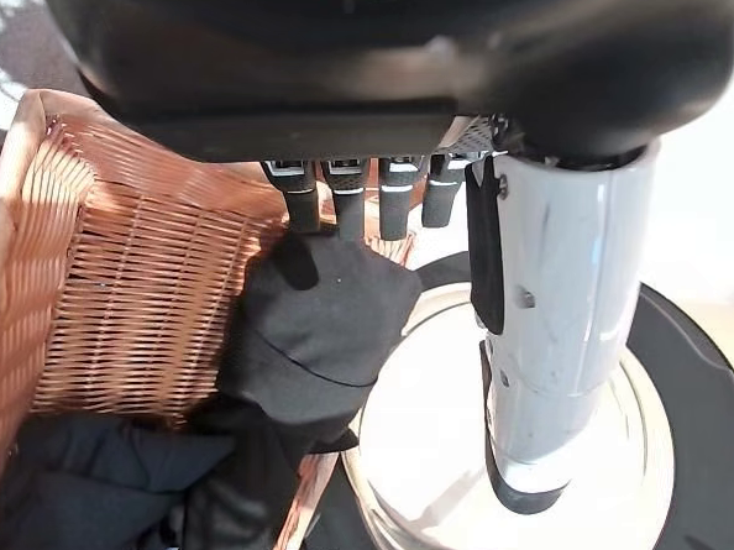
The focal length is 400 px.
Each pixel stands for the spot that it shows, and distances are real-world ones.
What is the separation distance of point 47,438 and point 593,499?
1.090 ft

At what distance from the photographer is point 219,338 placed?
0.29 meters

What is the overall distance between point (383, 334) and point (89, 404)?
191 millimetres

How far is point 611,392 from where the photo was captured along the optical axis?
0.913ft

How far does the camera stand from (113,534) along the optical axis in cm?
22.8

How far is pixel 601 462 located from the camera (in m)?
0.27

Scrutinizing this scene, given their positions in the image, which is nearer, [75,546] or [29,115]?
[29,115]

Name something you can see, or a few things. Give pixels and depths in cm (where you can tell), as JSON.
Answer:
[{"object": "black garment", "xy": [316, 334], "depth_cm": 24.9}, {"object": "door glass", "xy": [445, 470]}]

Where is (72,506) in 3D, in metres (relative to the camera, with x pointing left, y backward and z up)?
(0.157, -0.217, -0.123)

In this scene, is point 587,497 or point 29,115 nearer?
point 29,115

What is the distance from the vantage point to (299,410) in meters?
0.26

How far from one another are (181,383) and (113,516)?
3.26 inches

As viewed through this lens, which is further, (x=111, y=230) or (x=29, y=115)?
(x=111, y=230)

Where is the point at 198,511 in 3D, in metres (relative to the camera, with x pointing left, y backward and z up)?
(0.112, -0.271, -0.157)

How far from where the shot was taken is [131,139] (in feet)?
0.58

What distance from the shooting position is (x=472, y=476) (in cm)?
38.7

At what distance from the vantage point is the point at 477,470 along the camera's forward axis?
39.0 cm

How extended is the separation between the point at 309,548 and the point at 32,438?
23.4 cm
